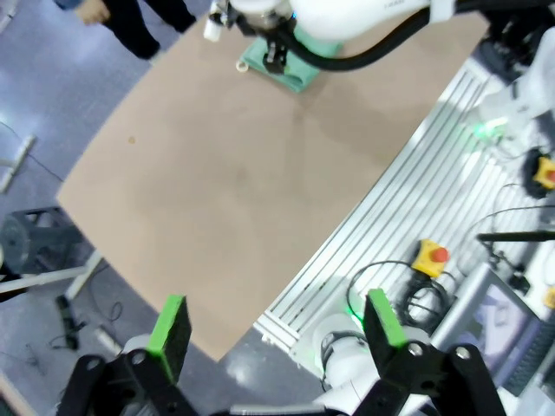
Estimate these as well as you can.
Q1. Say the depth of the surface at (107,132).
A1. Roughly 69.9 cm

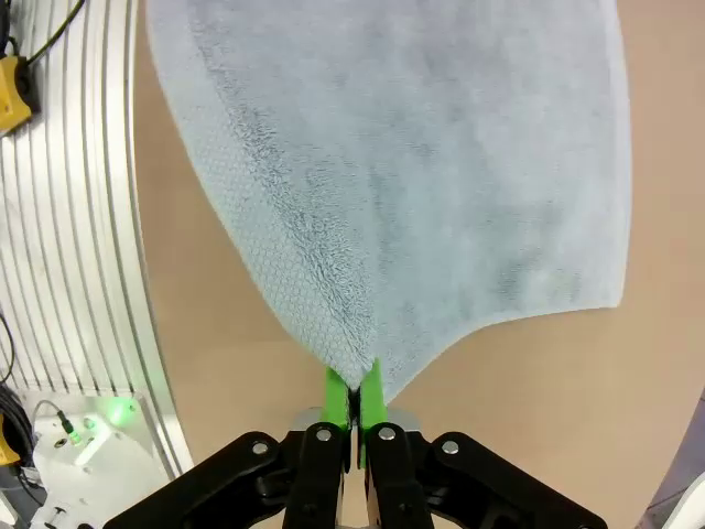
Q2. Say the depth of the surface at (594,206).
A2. Roughly 27.2 cm

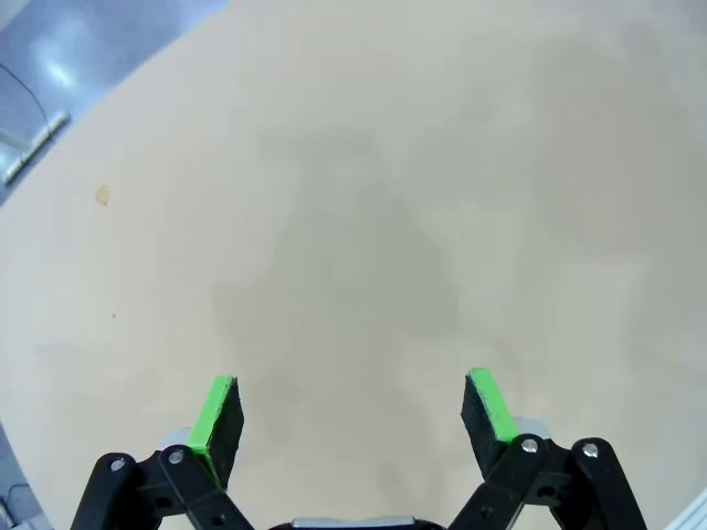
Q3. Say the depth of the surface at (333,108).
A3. Roughly 27.7 cm

